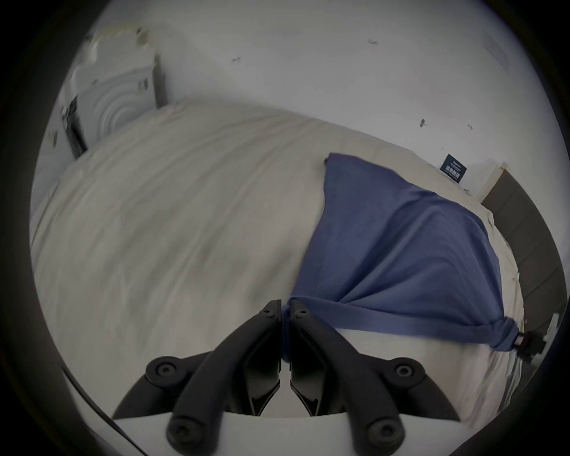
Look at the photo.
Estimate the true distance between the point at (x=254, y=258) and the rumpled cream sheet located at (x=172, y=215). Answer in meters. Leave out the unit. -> 0.134
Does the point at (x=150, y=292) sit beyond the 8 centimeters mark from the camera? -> yes
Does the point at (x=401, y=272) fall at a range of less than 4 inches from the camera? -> no
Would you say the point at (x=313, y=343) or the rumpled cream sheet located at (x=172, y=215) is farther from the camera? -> rumpled cream sheet located at (x=172, y=215)
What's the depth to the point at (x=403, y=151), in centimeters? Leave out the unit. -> 58.8
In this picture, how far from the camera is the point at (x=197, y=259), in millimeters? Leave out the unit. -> 170
